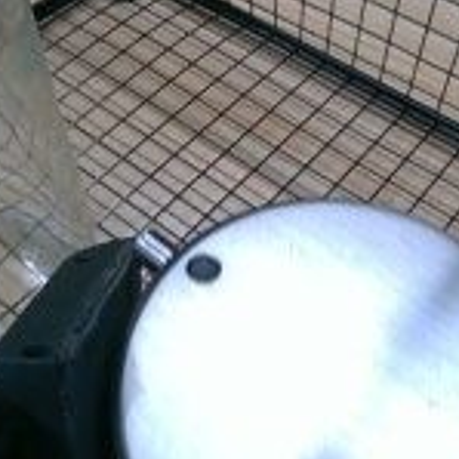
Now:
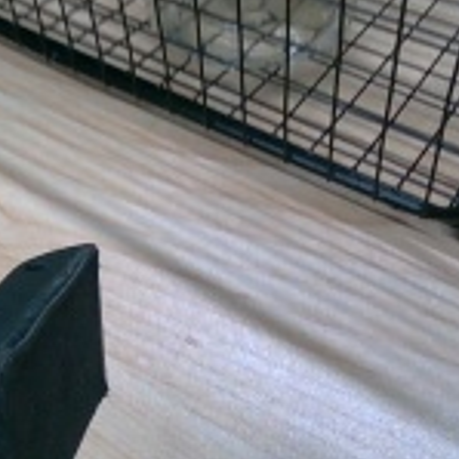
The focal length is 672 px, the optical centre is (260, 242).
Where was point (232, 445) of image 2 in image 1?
out of view
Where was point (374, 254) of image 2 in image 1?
out of view
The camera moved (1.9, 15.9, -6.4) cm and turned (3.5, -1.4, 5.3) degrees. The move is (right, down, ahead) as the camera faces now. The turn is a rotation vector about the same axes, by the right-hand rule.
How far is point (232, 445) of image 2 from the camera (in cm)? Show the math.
In image 1: out of view, so can't triangulate
Depth by eye ≈ 13.9 cm
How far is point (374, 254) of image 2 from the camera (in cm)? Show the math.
In image 1: out of view, so can't triangulate
Depth by eye ≈ 16.7 cm
